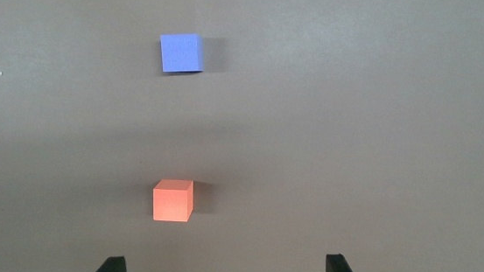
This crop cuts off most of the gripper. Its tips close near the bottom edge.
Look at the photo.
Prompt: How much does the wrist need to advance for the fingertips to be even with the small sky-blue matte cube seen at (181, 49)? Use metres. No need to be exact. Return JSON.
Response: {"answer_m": 0.41}

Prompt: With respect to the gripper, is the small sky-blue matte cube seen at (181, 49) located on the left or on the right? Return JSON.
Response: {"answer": "left"}

